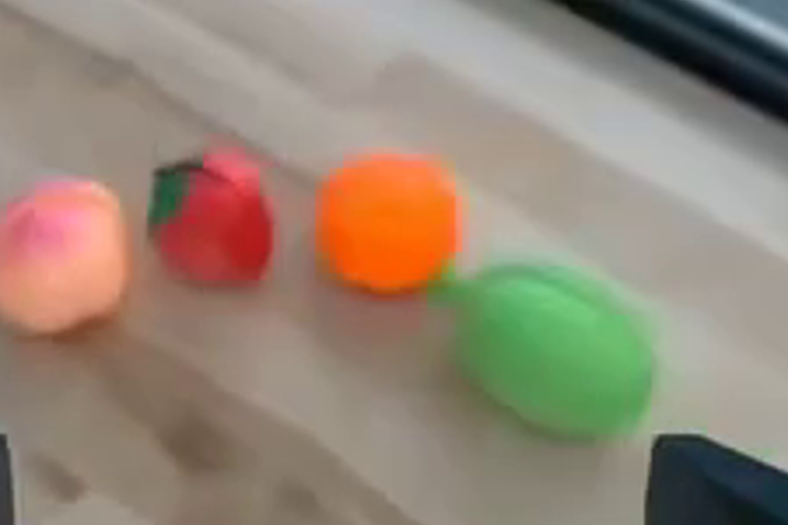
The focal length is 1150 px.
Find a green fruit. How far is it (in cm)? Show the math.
Pixel: (551, 341)
Edge pixels: (460, 283), (644, 405)
Span in pixels = sqrt((644 - 460)**2 + (405 - 283)**2) = 221 px
Physical span ~ 7.2 cm
Distance from the camera = focal length * physical span / span in pixels = 1150 * 7.2 / 221 = 37.5 cm
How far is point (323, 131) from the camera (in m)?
0.456
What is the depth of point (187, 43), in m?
0.478
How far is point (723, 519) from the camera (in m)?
0.094
